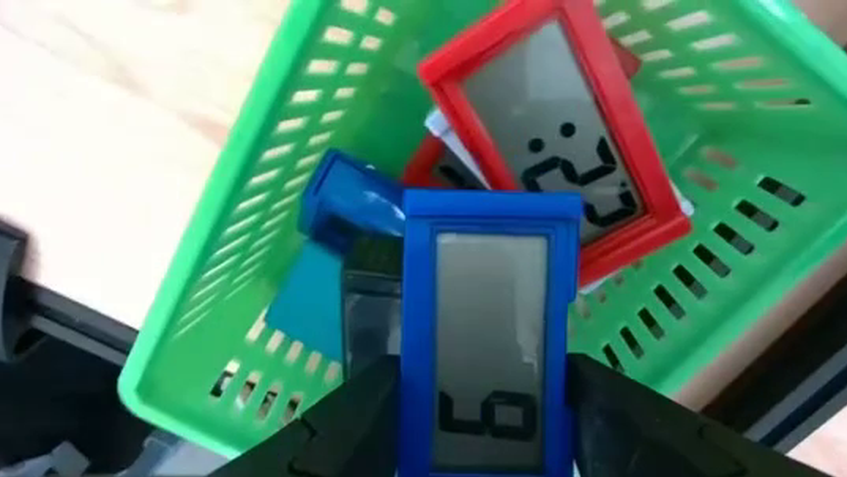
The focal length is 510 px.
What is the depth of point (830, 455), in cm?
20.5
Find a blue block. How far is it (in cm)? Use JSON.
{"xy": [305, 310], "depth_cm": 15.7}
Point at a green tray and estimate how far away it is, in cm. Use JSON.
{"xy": [792, 144], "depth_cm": 11.8}
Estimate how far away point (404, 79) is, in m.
0.145
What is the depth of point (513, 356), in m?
0.101
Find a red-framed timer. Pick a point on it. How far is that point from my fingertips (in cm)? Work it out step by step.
Where the fingertips would meet: at (483, 370), depth ≈ 10.9 cm
Red-framed timer: at (526, 78), depth ≈ 10.5 cm
Forward = object depth - fingertip depth = 10.5 - 10.9 = -0.4 cm
Right of the fingertips ≈ 0.8 cm
Down from the fingertips ≈ -6.1 cm
Distance = √(forward² + right² + down²) = √((-0.4)² + 0.8² + (-6.1)²) = 6.2 cm
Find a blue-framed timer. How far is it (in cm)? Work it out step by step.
Location: (489, 239)
Edge pixels: (401, 353), (565, 357)
Size in pixels = √((565 - 401)² + (357 - 353)²) = 164 px
True size ≈ 3.2 cm
Distance = focal length · true size / size in pixels = 510 · 3.2 / 164 = 10.0 cm
